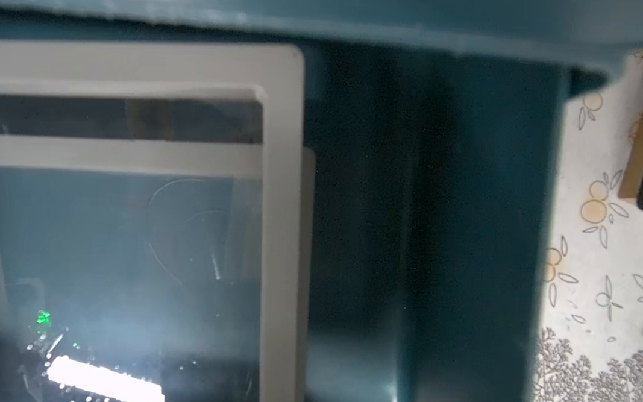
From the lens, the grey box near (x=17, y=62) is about 7 cm away.
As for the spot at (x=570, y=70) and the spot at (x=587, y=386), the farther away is the spot at (x=587, y=386).
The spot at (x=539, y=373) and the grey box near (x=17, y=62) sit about 24 cm from each other.
